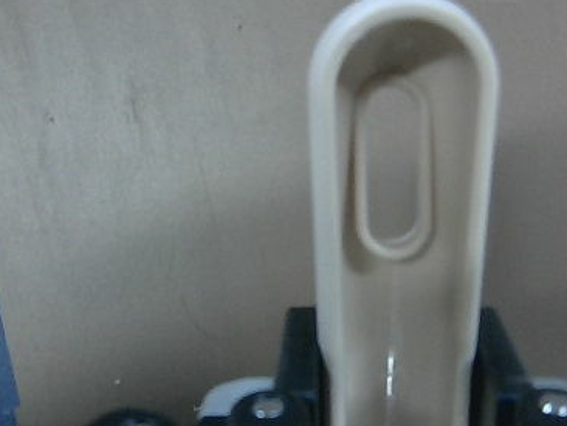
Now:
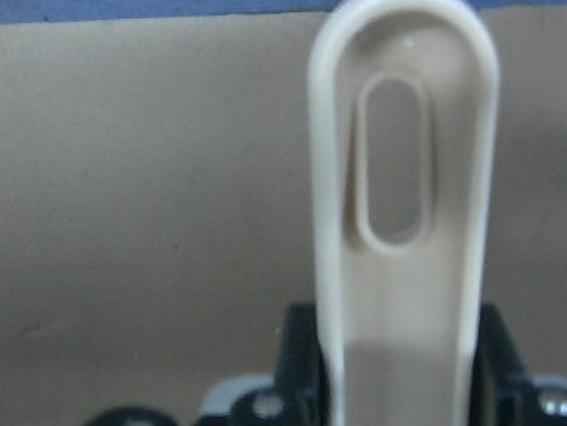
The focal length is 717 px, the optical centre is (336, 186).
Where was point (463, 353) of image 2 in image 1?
moved
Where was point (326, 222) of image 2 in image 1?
moved
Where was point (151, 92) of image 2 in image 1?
out of view
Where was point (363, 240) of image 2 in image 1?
moved
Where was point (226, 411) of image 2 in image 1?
on the gripper
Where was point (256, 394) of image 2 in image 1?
on the gripper
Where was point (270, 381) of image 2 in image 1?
on the gripper
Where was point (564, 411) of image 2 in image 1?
on the gripper
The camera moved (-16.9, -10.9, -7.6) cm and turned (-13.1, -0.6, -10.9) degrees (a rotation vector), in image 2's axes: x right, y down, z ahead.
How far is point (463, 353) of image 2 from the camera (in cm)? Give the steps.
Match in image 1: it moved, so can't triangulate
Estimated depth ≈ 14.8 cm
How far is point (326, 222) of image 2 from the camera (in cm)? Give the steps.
Match in image 1: it moved, so can't triangulate
Estimated depth ≈ 14.2 cm
